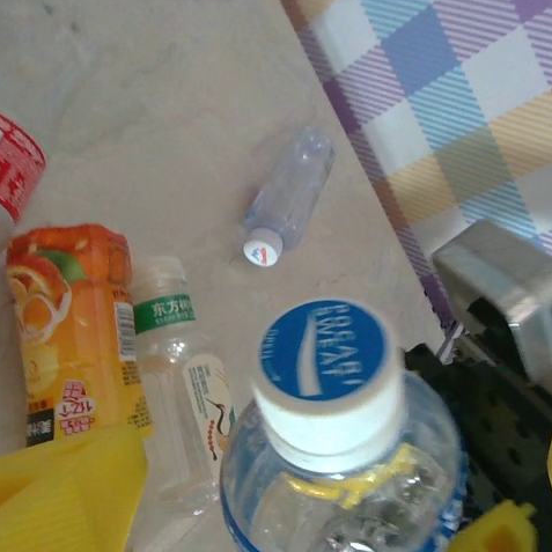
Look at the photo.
- How far sideways, vertically and forward or back is the blue-and-white cap located at (324, 348) from the tool tip, in centimetres? Tell me briefly.
- I'd say 0.4 centimetres left, 2.3 centimetres up and 0.2 centimetres forward.
- How far in front of the end effector tip, along its axis, is the orange bottle located at (72, 332), in centimetres? Tell me briefly.
- About 13.0 centimetres, forward only.
- Can you see if the orange bottle located at (72, 332) is left of the fingertips? Reply YES or NO.
- YES
